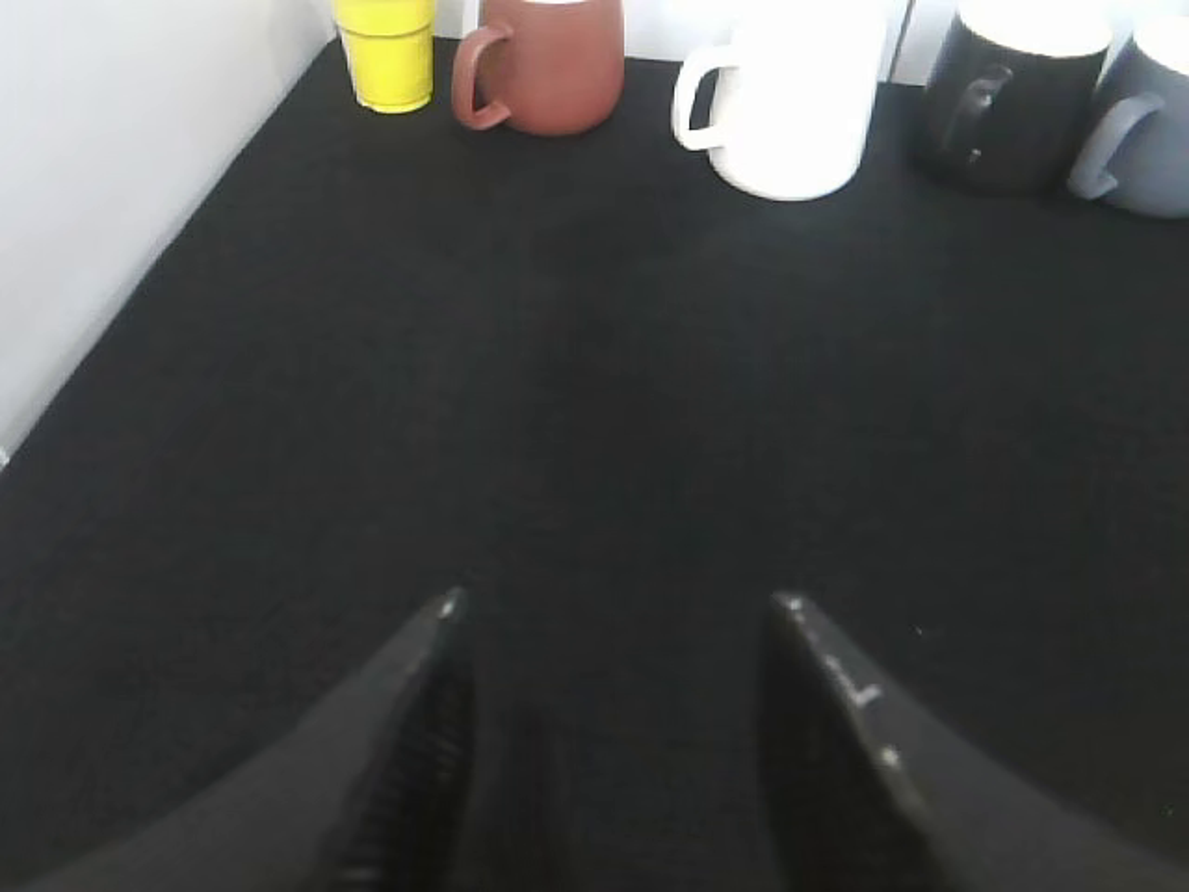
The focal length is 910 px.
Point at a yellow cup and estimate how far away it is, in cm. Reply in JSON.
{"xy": [387, 54], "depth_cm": 54.7}
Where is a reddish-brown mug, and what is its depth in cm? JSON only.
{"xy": [548, 65], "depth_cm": 53.3}
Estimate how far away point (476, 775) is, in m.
0.287
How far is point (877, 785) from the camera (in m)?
0.076
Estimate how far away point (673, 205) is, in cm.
51.0
